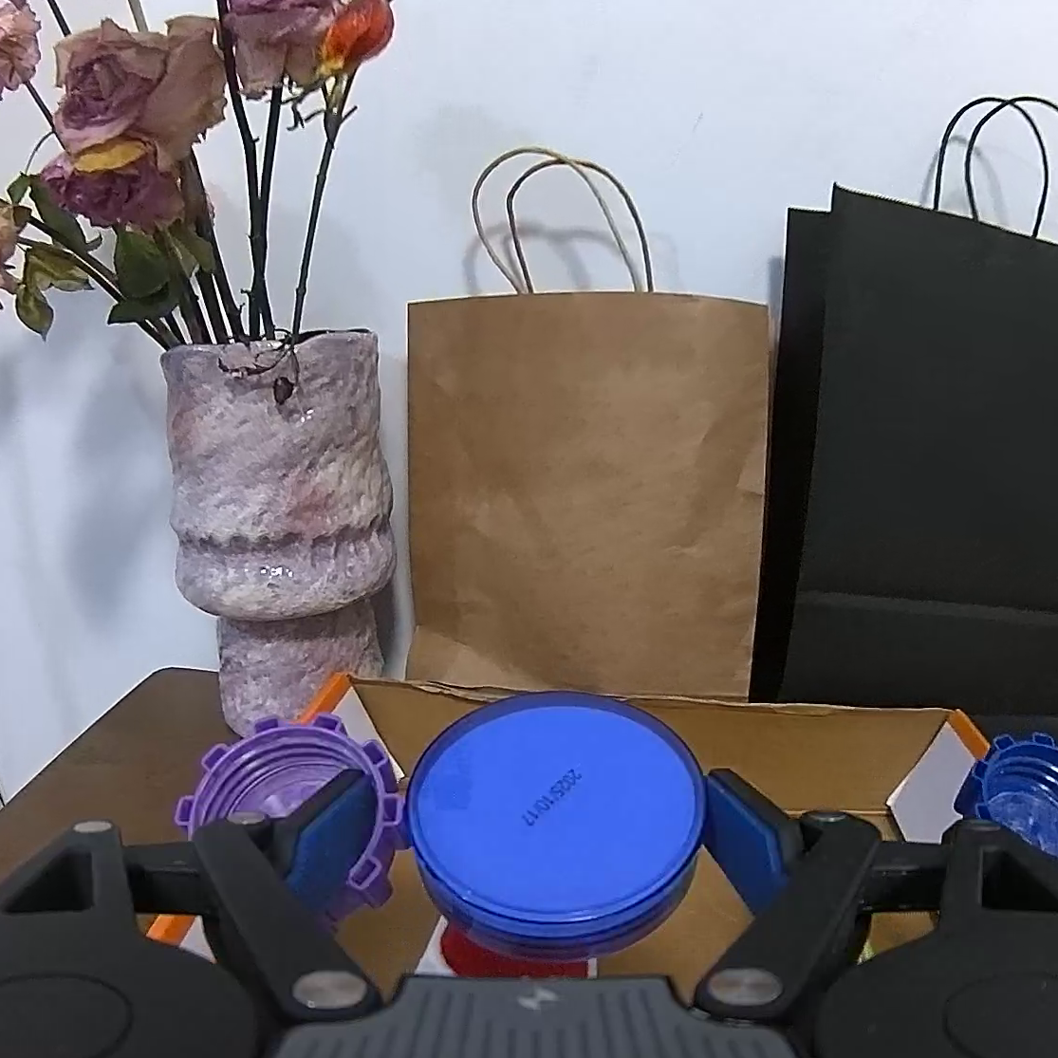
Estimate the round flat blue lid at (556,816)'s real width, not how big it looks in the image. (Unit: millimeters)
60 mm.
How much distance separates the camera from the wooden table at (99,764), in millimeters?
371 mm.
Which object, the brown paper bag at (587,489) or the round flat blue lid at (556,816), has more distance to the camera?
The brown paper bag.
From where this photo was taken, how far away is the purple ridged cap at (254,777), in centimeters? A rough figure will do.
15 cm.
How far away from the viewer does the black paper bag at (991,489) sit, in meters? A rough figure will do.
0.30 m.
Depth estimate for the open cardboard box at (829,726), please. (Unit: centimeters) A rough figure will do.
34 cm.
